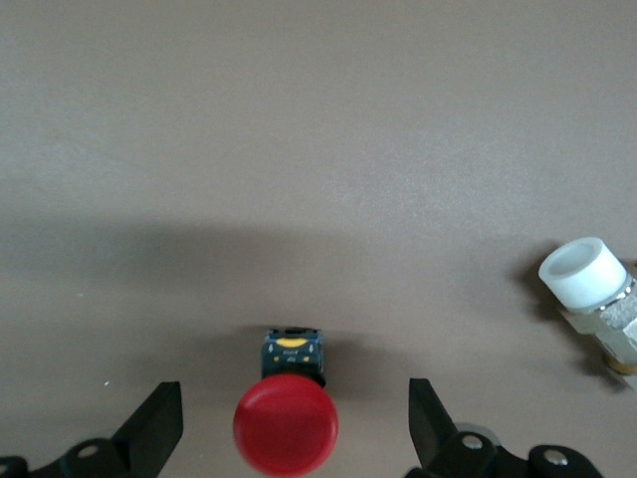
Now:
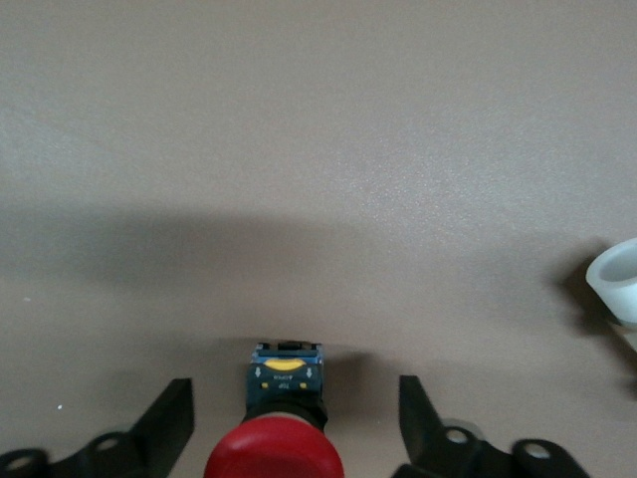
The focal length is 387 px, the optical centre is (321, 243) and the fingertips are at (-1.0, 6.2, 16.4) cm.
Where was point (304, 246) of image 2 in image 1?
[306, 249]
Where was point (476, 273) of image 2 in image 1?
[449, 270]
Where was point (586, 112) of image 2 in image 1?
[538, 135]
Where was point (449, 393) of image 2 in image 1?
[429, 371]
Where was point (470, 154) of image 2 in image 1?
[442, 171]
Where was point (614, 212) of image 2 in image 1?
[563, 218]
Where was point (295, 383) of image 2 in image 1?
[300, 357]
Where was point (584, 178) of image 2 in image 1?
[538, 190]
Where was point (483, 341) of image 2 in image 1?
[456, 326]
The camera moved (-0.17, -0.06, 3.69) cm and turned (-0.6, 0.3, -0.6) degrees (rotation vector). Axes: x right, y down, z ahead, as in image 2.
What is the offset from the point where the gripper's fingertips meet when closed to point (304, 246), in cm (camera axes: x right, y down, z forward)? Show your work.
Same point in image 1: (306, 249)
Lens distortion: small
Without the rotation = (306, 249) rotated by (0.6, -0.3, 0.6) degrees = (304, 245)
Parallax in y = 245 - 246 = -1 px, too small to triangulate
Estimated depth ≈ 17.3 cm
Right of the camera = (x - centre x) × depth / focal length = (304 - 321) × 17.3 / 387 = -0.8 cm
Down from the camera = (y - centre y) × depth / focal length = (246 - 243) × 17.3 / 387 = 0.1 cm
Offset = (right, down, depth) - fingertips = (-0.8, 0.1, 17.3) - (-1.0, 6.2, 16.4) = (0.2, -6.1, 0.9) cm
Would the fingertips close on that exact spot? no
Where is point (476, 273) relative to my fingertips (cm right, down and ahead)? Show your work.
Same point in image 1: (449, 270)
Lens distortion: small
Without the rotation = (449, 270) rotated by (0.6, -0.3, 0.6) degrees = (446, 267)
Parallax in x = 446 - 476 = -30 px
Pixels from centre = 446 - 321 = 125 px
Depth = (focal length × move right - pixels from centre × move ahead) / parallax = (387 × (-0.17) - 125 × 3.69) / (-30) = (-65.79 - 461.25) / (-30) = -527.04 / (-30) = 17.6 cm
Right of the camera = (x - centre x) × depth / focal length = (476 - 321) × 17.6 / 387 = 7.0 cm
Down from the camera = (y - centre y) × depth / focal length = (273 - 243) × 17.6 / 387 = 1.4 cm
Offset = (right, down, depth) - fingertips = (7.0, 1.4, 17.6) - (-1.0, 6.2, 16.4) = (8.0, -4.8, 1.2) cm
Would the fingertips close on that exact spot? no
